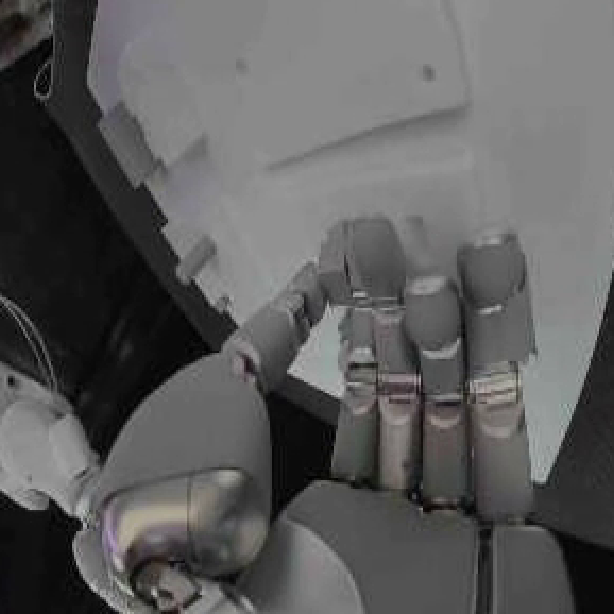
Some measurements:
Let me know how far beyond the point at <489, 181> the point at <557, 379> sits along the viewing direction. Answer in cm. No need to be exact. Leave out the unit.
2

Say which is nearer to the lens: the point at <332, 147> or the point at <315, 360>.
point at <332, 147>

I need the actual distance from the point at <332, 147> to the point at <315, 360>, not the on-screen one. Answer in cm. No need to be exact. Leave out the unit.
20

